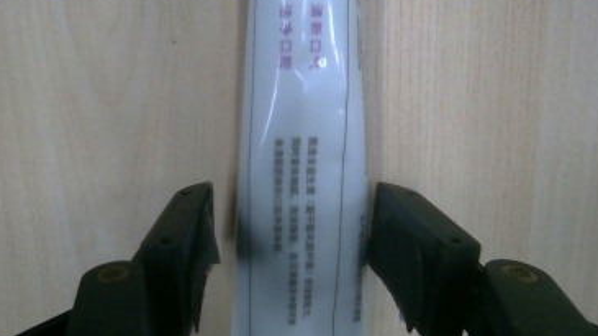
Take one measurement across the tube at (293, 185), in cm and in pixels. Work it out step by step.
True size ≈ 3.4 cm
Opposite edges: (238, 185), (366, 185)
Size in the image = 366 - 238 = 128 px
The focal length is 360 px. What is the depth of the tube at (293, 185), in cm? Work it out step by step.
Distance from the camera = focal length · true size / size in the image = 360 · 3.4 / 128 = 9.6 cm
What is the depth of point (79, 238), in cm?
12.0
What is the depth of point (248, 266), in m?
0.10
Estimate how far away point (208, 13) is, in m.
0.11
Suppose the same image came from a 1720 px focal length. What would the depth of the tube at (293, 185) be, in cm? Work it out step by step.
Distance from the camera = focal length · true size / size in the image = 1720 · 3.4 / 128 = 45.7 cm
